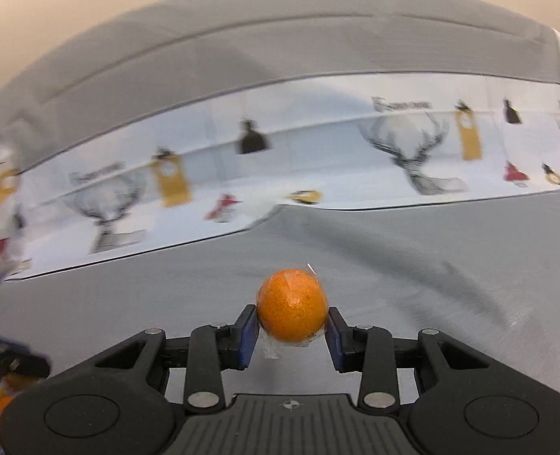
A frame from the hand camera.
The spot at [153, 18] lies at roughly forty-two centimetres from the camera.
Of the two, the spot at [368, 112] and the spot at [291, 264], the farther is the spot at [368, 112].
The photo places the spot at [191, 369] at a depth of seven centimetres.
